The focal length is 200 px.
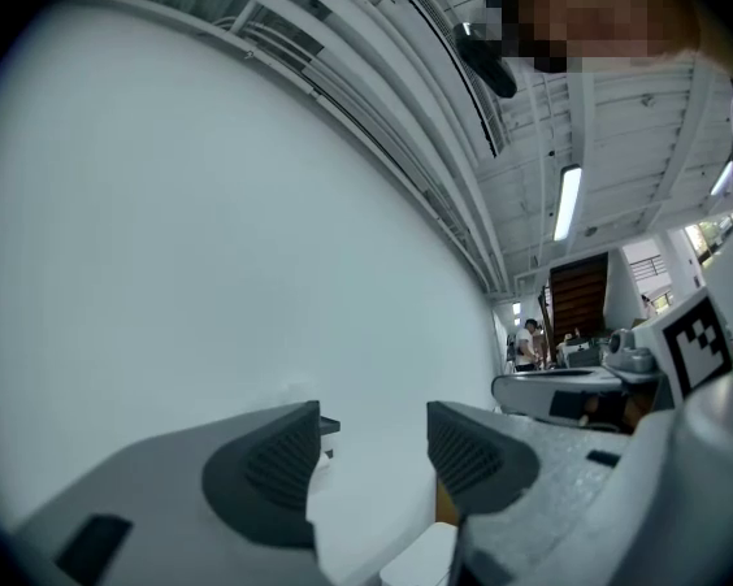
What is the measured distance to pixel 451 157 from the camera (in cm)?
122.0

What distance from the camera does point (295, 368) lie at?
46.5 centimetres

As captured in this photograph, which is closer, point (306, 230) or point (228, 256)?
point (228, 256)

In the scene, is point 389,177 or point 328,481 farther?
point 389,177

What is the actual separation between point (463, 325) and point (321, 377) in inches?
65.26

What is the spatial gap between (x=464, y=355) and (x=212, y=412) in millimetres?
1802

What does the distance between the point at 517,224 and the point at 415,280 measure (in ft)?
6.82

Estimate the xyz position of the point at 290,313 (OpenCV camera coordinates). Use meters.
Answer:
(-0.201, 0.053, 0.503)

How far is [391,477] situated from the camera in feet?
1.83

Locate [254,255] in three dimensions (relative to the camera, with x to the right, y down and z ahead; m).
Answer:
(-0.286, -0.098, 0.468)

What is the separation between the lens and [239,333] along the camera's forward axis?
392 mm

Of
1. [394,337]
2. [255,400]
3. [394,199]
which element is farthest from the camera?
[394,199]

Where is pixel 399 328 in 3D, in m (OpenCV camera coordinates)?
(0.151, 0.161, 0.879)

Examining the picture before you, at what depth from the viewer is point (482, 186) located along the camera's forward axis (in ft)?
5.50

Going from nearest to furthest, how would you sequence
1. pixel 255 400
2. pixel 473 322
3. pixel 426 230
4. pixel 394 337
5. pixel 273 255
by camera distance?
pixel 255 400 → pixel 273 255 → pixel 394 337 → pixel 426 230 → pixel 473 322

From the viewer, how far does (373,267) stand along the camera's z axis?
0.86 m

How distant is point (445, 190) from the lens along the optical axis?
146.4 cm

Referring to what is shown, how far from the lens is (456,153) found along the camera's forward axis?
107.0 centimetres

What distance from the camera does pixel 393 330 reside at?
0.84m

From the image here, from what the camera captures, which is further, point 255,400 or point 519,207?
point 519,207

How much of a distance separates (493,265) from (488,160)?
5.114 ft

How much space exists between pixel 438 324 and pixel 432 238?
809mm

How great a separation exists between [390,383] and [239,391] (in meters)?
0.54
